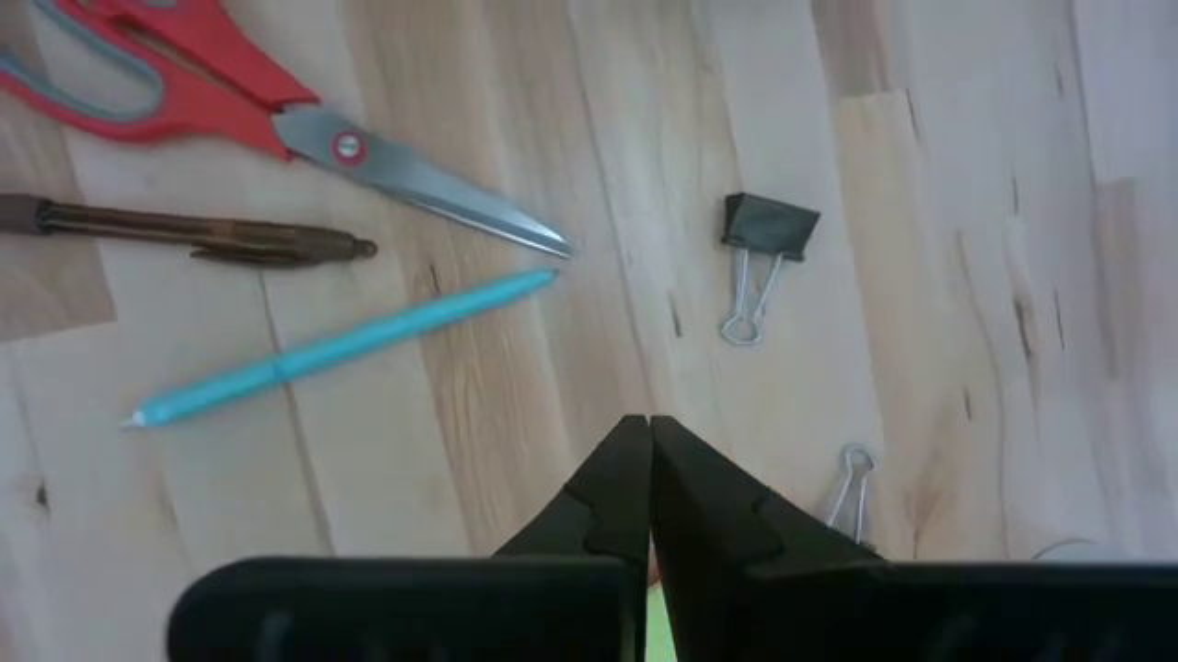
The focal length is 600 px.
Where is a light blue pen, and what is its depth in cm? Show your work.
Location: (341, 350)
Edges: (130, 421), (555, 271)
Size in pixels = √((555 − 130)² + (421 − 271)²) = 451 px
Physical size ≈ 14.3 cm
Depth = focal length × physical size / size in pixels = 600 × 14.3 / 451 = 19.0 cm
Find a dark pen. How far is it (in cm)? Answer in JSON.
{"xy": [184, 232], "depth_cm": 18.7}
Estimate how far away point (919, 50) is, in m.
0.249
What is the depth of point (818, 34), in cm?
23.8
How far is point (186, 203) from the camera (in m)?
0.190
